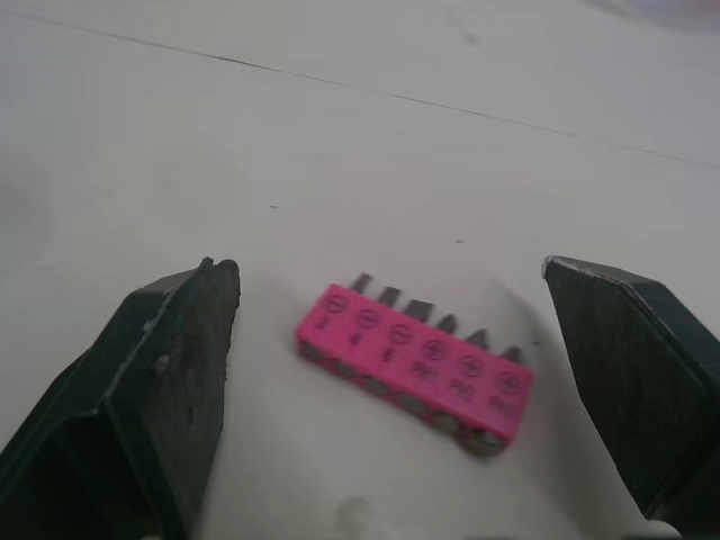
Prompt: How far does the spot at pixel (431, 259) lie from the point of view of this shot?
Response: Close to 4.6in.

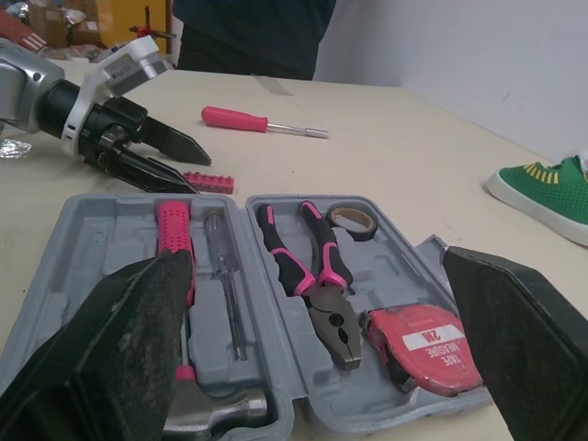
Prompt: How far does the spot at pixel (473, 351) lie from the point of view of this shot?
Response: Close to 3.3in.

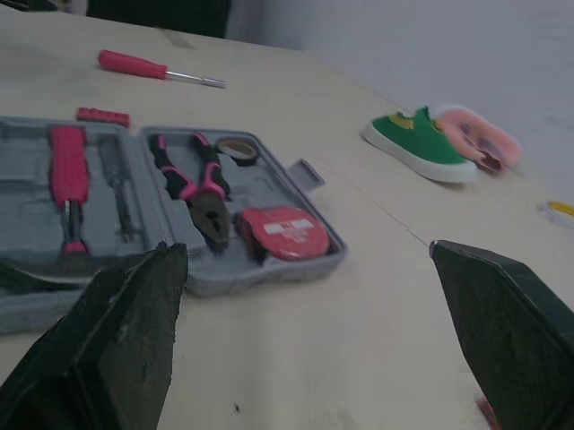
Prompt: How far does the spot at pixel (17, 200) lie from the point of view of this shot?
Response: Close to 8.6in.

